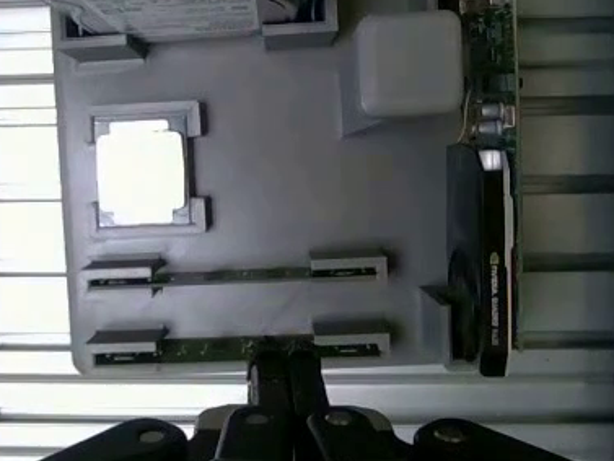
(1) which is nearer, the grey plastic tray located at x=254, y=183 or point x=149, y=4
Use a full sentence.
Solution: Of the grey plastic tray located at x=254, y=183 and point x=149, y=4, the camera is closer to point x=149, y=4.
